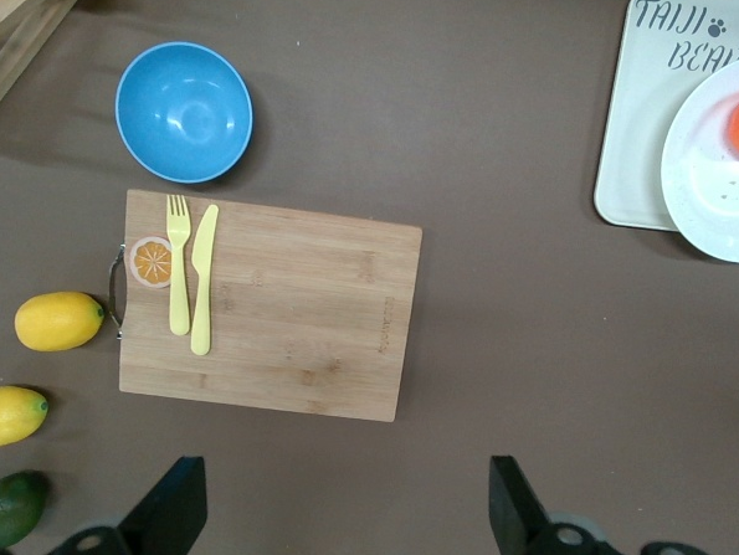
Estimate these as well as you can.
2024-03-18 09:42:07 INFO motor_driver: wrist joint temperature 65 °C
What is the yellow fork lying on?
The yellow fork is lying on the wooden board.
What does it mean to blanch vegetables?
Boil them briefly, then cool in ice water
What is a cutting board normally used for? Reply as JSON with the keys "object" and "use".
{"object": "cutting board", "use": "chopping and slicing food on"}
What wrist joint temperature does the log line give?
65 °C
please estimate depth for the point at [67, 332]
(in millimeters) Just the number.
516
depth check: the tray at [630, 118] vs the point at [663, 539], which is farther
point at [663, 539]
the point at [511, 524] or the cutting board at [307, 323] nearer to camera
point at [511, 524]
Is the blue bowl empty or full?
Empty
